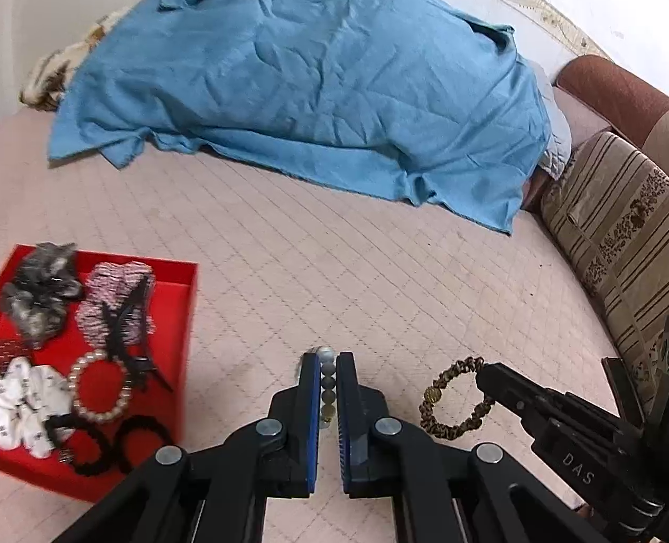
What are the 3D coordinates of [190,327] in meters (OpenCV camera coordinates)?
(-0.132, 0.051, 0.275)

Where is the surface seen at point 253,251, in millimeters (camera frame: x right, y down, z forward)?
(-97, -24, 382)

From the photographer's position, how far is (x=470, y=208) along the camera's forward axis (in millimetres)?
611

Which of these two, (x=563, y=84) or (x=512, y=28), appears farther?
(x=563, y=84)

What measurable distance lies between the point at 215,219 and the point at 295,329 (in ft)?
0.610

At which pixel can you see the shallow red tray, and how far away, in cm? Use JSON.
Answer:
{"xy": [183, 325], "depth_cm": 28.6}

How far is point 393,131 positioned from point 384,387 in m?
0.424

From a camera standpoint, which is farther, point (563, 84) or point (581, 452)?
point (563, 84)

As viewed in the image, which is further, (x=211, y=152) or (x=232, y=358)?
(x=211, y=152)

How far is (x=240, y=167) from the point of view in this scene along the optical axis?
0.499 m

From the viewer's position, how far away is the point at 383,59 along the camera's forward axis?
0.461 meters

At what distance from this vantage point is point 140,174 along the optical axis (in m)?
0.419

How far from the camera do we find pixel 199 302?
313mm

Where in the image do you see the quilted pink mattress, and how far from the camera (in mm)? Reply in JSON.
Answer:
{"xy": [332, 268], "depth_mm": 402}

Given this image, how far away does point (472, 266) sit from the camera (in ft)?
1.616

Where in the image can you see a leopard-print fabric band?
(453, 399)

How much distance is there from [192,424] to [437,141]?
1.908 feet

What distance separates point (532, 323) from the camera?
44.4 centimetres

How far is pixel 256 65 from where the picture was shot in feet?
1.485

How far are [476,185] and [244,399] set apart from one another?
23.41 inches
